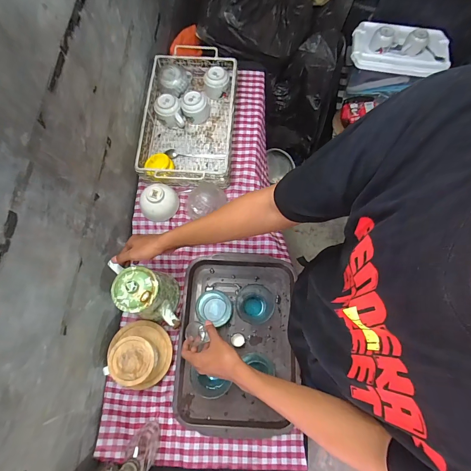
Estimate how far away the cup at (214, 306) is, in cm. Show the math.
Edge pixels: (216, 290), (216, 328)
Physical size ≈ 9.8 cm
Size in the image = 328 - 290 = 38 px
Focal length ≈ 290 px
Distance = focal length × physical size / size in the image = 290 × 9.8 / 38 = 74.8 cm
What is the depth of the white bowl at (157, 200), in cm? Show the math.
Edge pixels: (139, 202), (179, 202)
Physical size ≈ 11.3 cm
Size in the image = 179 - 139 = 40 px
Distance = focal length × physical size / size in the image = 290 × 11.3 / 40 = 81.9 cm
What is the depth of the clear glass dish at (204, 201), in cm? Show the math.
Edge pixels: (186, 209), (223, 190)
Physical size ≈ 11.6 cm
Size in the image = √((223 - 186)² + (209 - 190)²) = 42 px
Distance = focal length × physical size / size in the image = 290 × 11.6 / 42 = 80.1 cm
